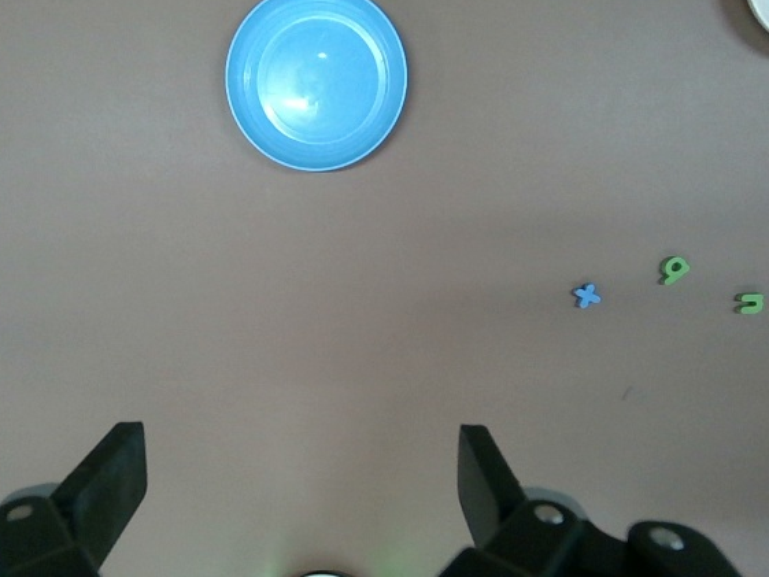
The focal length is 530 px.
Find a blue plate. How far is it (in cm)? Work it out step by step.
Location: (317, 62)
Endpoints: (226, 76), (406, 76)
Span in pixels = 406 − 226 = 180 px
True span ≈ 19.8 cm
Distance from the camera = focal length × true span / span in pixels = 530 × 19.8 / 180 = 58.3 cm
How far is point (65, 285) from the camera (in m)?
0.660
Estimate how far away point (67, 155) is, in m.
0.632
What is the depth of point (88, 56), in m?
0.612
